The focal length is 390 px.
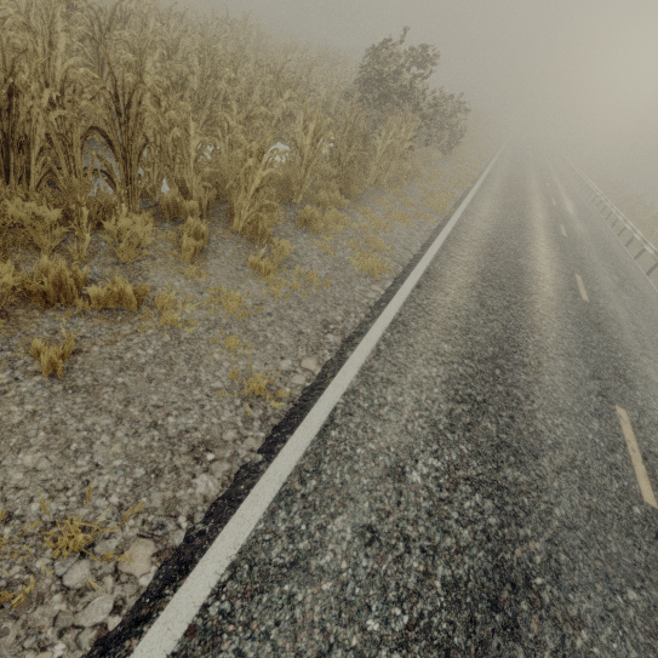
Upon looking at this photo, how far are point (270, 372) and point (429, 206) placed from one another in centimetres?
837

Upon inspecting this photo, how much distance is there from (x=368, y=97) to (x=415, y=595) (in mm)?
14429

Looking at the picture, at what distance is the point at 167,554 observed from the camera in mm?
2582

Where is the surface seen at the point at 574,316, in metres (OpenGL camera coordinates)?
(5.08, 0.26, -7.78)

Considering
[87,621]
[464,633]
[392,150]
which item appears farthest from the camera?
[392,150]

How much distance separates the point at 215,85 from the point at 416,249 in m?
5.26

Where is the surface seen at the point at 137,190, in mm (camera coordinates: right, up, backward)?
(-2584, 1881, -5321)

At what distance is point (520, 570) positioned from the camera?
3.11 meters

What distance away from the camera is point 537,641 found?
2.74 m

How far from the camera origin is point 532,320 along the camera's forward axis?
22.6ft

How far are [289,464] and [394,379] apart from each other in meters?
1.70

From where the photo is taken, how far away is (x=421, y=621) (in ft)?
8.58

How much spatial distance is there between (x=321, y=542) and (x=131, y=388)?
2018 millimetres

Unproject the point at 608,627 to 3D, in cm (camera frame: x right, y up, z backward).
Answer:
(219, -232, -300)

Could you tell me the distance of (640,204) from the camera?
22.3m

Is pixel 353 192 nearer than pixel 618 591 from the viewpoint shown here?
No

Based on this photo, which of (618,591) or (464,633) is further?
(618,591)

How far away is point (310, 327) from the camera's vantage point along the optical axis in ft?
16.1

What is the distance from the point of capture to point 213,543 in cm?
262

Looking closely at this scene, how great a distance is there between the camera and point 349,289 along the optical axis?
593 cm

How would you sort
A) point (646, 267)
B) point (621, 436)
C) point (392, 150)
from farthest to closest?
point (646, 267) > point (392, 150) > point (621, 436)

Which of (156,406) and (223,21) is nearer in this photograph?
(156,406)
